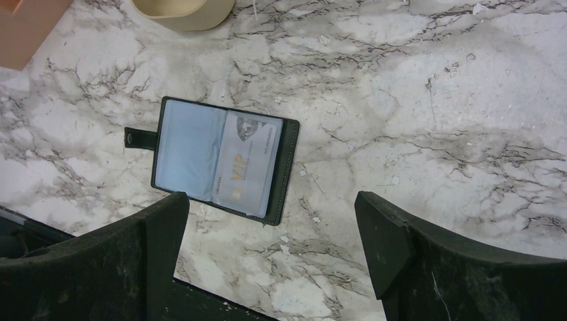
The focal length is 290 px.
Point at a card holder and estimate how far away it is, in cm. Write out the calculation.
Pixel: (186, 145)
Edge pixels: (124, 140), (290, 173)
Size in pixels = √((290 − 124)² + (173 − 140)²) = 169 px
Physical size ≈ 17.4 cm
Distance = focal length × physical size ÷ size in pixels = 290 × 17.4 ÷ 169 = 29.9 cm
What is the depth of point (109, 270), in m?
0.08
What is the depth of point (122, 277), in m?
0.09
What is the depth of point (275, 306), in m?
0.29
